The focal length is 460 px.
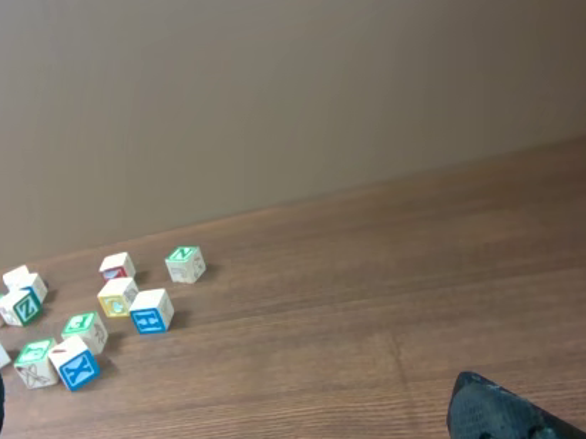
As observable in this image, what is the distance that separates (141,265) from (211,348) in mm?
209

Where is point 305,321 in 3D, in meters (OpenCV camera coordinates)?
(0.010, 0.088, 0.406)

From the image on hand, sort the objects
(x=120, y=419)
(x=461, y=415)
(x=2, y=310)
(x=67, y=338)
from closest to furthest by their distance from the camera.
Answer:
(x=461, y=415) → (x=120, y=419) → (x=67, y=338) → (x=2, y=310)

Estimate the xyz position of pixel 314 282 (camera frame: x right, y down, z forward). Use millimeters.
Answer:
(19, 62, 457)

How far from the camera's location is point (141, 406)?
0.347 metres

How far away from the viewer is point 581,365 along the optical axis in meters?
0.319

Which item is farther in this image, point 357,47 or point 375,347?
point 357,47

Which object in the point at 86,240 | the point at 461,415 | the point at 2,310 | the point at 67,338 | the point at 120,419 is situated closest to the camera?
the point at 461,415

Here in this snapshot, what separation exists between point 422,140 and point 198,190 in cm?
29.3

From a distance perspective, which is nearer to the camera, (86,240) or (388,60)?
(388,60)

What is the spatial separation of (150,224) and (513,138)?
0.483 meters

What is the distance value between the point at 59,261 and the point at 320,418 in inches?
18.81

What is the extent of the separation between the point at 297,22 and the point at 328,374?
0.388 metres

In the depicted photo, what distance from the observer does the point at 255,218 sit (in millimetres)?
612

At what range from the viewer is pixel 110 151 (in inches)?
22.85

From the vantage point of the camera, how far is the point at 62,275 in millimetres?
581

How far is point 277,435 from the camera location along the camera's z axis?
306 millimetres

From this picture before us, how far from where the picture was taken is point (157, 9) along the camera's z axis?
513 mm

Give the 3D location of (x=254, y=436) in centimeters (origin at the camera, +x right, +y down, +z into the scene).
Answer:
(-2.6, 14.6, 30.8)

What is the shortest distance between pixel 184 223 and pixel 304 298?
263mm

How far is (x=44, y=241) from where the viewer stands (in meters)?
0.629

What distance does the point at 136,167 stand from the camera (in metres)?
0.593

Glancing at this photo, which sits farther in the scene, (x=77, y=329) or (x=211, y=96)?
(x=211, y=96)
